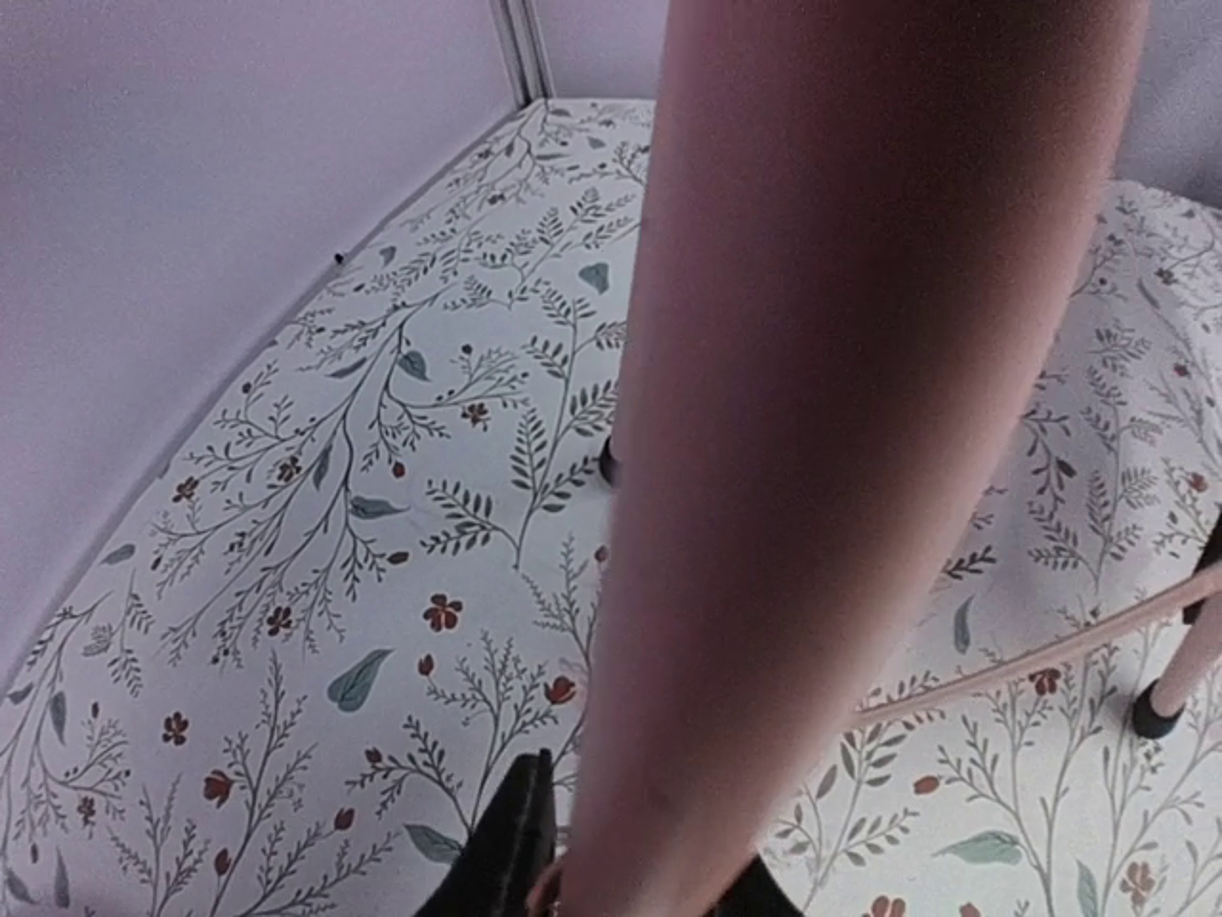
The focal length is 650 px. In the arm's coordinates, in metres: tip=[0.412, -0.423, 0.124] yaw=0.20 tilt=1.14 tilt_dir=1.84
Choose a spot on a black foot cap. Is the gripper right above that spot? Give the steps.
Black foot cap: at (1142, 715)
Spot straight below the gripper: (667, 841)
Gap right in the image ≈ 0.179 m
Gap up in the image ≈ 0.013 m
Image right, in the arm's axes = (cos(yaw), sin(yaw)) = (cos(0.20), sin(0.20)) = (0.980, 0.199)
Image up, in the arm's axes = (-sin(yaw), cos(yaw)) = (-0.199, 0.980)
Move = gap right × image right + gap up × image up = 0.179 × (0.980, 0.199) + 0.013 × (-0.199, 0.980) = (0.173, 0.048) m
Goal = tip + move = (0.412, -0.423) + (0.173, 0.048) = (0.585, -0.375) m
Length of the move = √(0.173² + 0.048²) = 0.180 m
Lined up (within 0.02 m)? 0.180 ≥ 0.02, so no
